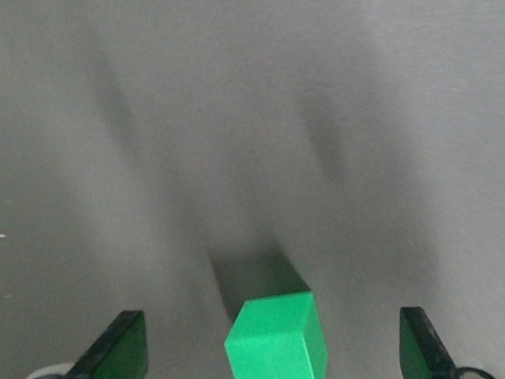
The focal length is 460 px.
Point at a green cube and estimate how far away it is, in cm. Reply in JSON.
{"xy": [274, 346], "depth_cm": 18.8}
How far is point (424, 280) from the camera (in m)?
0.21
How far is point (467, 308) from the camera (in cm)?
21.0
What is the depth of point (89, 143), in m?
0.22
